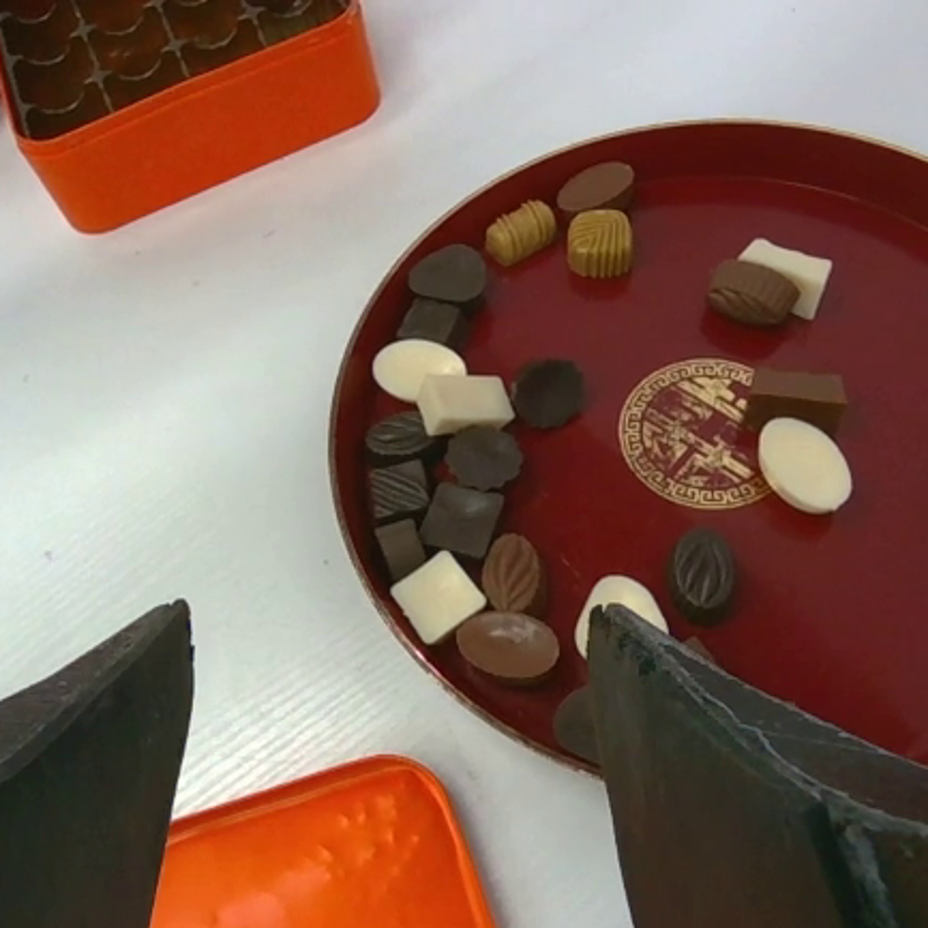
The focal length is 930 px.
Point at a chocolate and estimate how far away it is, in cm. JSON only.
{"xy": [466, 509], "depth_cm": 35.5}
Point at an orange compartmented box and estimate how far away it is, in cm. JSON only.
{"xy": [163, 91], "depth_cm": 44.1}
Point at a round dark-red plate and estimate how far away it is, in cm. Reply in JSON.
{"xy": [926, 626], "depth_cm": 32.2}
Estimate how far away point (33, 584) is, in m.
0.399
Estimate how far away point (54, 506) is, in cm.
41.6
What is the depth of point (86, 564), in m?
0.399
